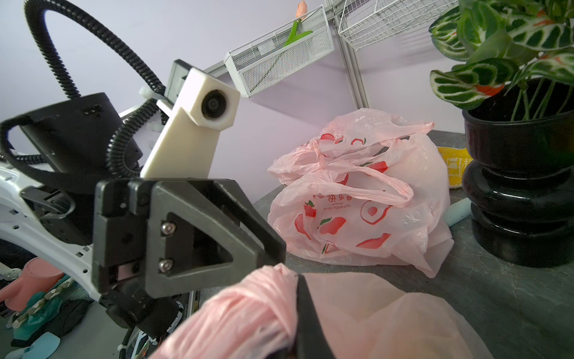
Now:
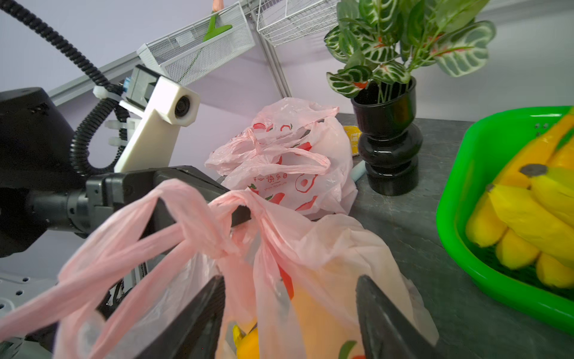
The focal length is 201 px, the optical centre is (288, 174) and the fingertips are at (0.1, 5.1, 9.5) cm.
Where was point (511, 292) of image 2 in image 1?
out of view
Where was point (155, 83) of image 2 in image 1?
[186, 76]
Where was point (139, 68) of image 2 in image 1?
[176, 63]
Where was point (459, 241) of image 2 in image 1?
out of view
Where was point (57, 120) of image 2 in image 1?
[108, 122]
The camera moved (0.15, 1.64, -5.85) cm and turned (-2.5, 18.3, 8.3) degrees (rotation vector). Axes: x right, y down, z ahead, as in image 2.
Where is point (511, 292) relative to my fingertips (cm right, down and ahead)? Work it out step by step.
In image 1: out of view, so can't triangulate
Estimated depth ≈ 16.7 cm
Right of the camera ≈ 18.6 cm
Down from the camera ≈ 9.2 cm
Offset = (right, down, depth) - fingertips = (18.6, 9.2, 16.7) - (0.1, 5.1, 9.5) = (18.5, 4.1, 7.2) cm
If I closed now, would that point be between the fingertips? no
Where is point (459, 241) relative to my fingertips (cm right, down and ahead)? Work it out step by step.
In image 1: out of view, so can't triangulate
Estimated depth ≈ 20.3 cm
Right of the camera ≈ 17.2 cm
Down from the camera ≈ 6.3 cm
Offset = (right, down, depth) - fingertips = (17.2, 6.3, 20.3) - (0.1, 5.1, 9.5) = (17.1, 1.2, 10.8) cm
If I closed now, would that point be between the fingertips? no
